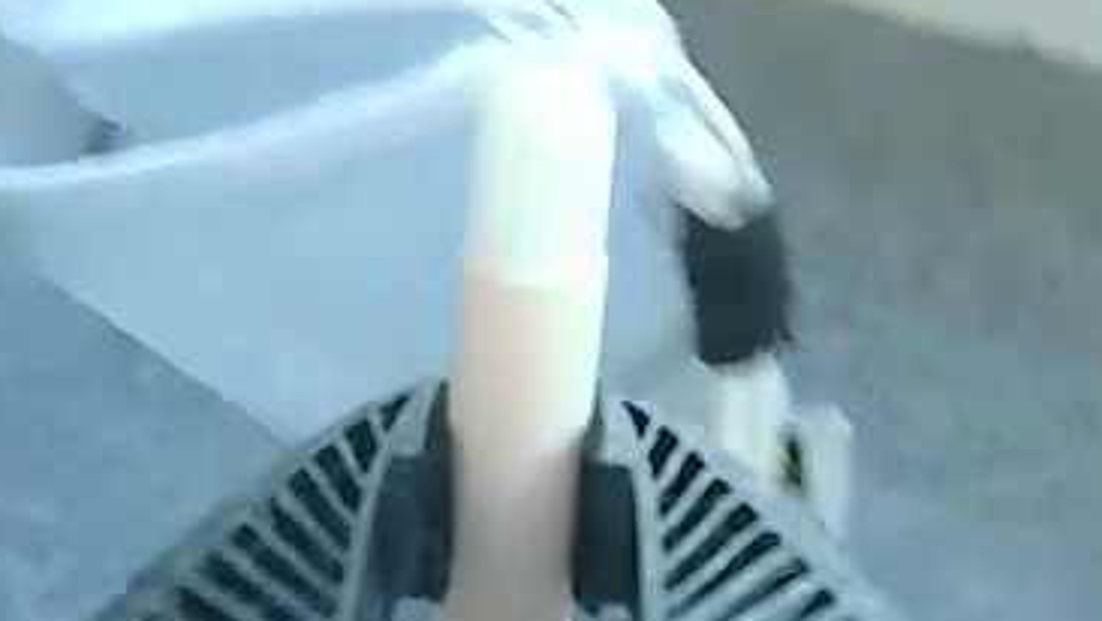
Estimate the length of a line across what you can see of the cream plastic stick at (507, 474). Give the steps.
Real size: about 1.1 cm
Opposite edges: (456, 469), (576, 481)
Apparent size = sqrt((576 - 456)^2 + (481 - 469)^2) = 121 px
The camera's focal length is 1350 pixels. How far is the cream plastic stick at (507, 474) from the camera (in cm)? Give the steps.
Distance from the camera = focal length * real size / apparent size = 1350 * 1.1 / 121 = 12.3 cm
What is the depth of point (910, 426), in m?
0.384
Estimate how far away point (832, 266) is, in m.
0.447
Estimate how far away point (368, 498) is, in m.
0.112
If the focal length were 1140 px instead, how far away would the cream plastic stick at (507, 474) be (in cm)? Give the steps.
Distance from the camera = focal length * real size / apparent size = 1140 * 1.1 / 121 = 10.4 cm
